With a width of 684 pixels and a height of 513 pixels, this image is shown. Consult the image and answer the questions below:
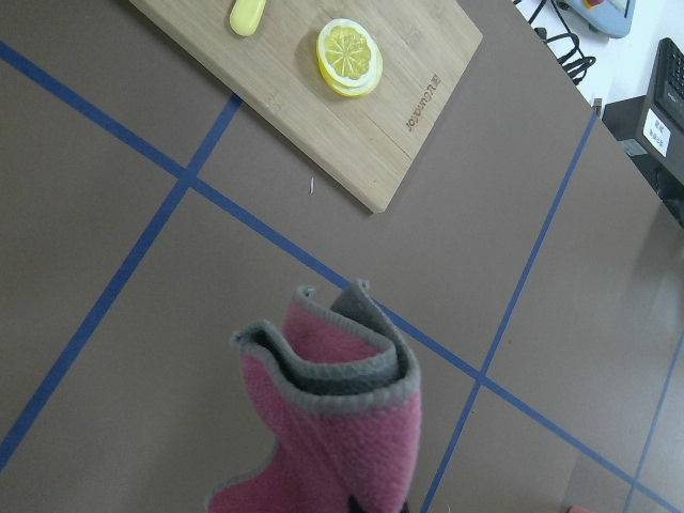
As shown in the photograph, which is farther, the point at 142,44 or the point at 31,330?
the point at 142,44

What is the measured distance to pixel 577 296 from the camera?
0.664 meters

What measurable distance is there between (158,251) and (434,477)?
37.6 cm

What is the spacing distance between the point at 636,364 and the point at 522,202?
354 mm

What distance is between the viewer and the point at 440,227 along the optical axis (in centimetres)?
53.4

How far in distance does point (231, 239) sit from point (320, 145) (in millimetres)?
114

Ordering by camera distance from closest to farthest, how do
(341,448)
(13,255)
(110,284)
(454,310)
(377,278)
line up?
1. (341,448)
2. (13,255)
3. (110,284)
4. (377,278)
5. (454,310)

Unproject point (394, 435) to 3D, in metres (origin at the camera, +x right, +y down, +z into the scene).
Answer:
(0.013, 0.044, 0.125)

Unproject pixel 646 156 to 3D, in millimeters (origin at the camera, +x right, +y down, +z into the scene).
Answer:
(473, -160, 772)

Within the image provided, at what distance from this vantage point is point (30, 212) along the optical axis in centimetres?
33.8

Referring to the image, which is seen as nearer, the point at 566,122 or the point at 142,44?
the point at 142,44

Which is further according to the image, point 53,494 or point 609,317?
point 609,317

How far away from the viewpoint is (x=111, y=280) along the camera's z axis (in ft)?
1.201

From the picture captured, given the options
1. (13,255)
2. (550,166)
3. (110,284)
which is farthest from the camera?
(550,166)

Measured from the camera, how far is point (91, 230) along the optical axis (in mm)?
358

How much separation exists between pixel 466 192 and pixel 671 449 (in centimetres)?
61.9

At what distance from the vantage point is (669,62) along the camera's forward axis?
0.862 meters

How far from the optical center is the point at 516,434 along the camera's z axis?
1.999 feet

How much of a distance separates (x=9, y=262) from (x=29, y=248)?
0.015 meters

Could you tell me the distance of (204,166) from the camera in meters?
0.400

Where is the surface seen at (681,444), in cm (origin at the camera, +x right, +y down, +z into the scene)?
(57.1, 31.1, 83.2)

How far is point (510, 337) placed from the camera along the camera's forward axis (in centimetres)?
59.7

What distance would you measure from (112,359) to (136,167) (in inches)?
5.68
